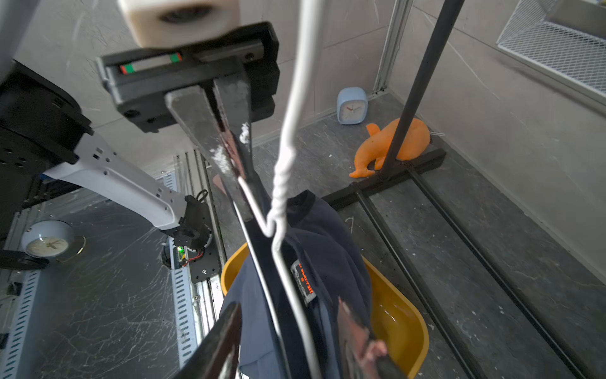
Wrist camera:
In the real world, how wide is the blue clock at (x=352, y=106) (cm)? about 9.7 cm
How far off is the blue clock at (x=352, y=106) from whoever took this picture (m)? about 0.656 m
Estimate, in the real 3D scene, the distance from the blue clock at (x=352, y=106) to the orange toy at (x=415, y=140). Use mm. about 208 mm
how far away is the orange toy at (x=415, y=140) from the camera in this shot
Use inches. about 21.8 in
